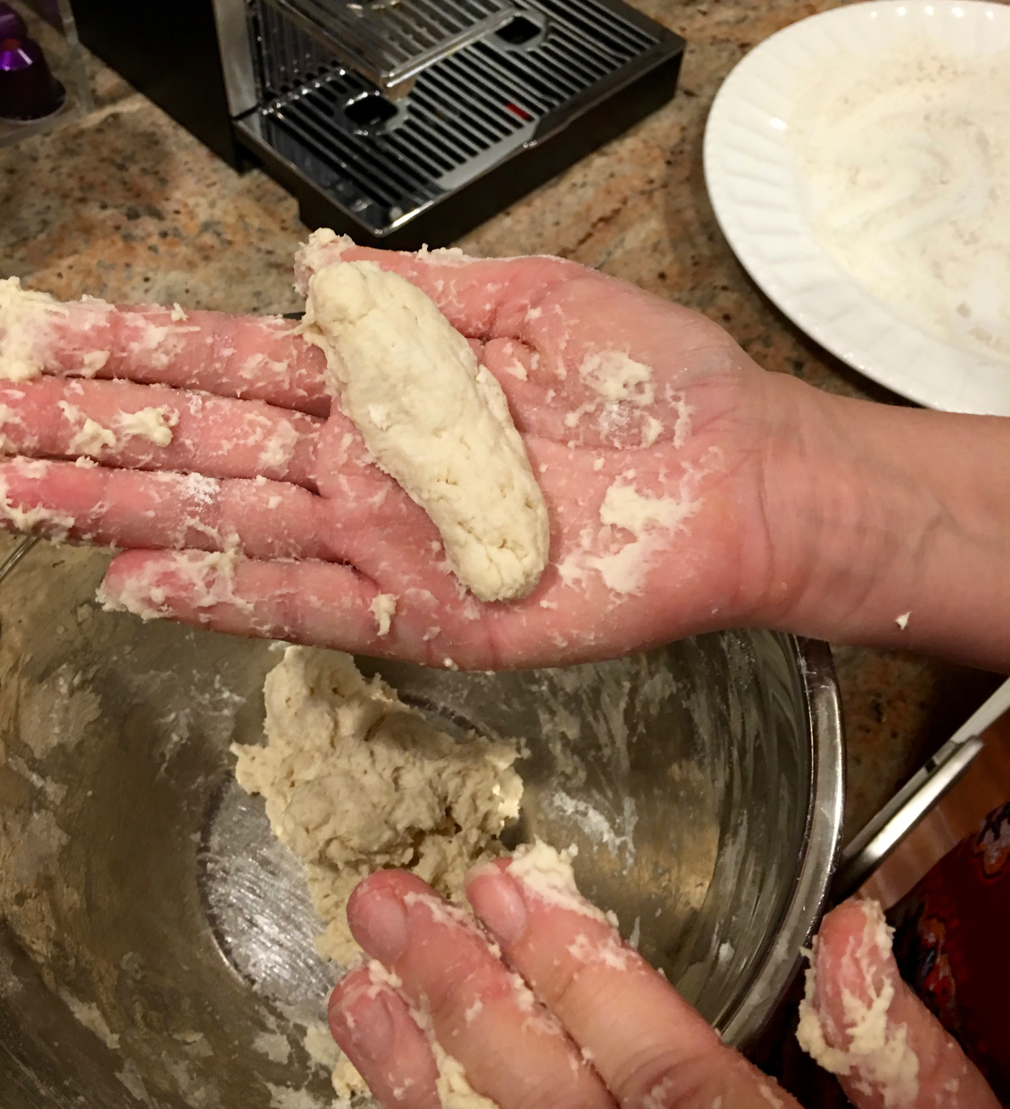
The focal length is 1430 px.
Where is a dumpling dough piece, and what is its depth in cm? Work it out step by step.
Location: (432, 421)
Edge pixels: (336, 262), (532, 584)
Size in pixels = sqrt((532 - 336)^2 + (584 - 262)^2) = 377 px
Real size: about 8.3 cm
Distance from the camera = focal length * real size / size in pixels = 1430 * 8.3 / 377 = 31.5 cm
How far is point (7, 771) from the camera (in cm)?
34.0
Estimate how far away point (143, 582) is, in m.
0.307
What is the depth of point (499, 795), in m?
0.380
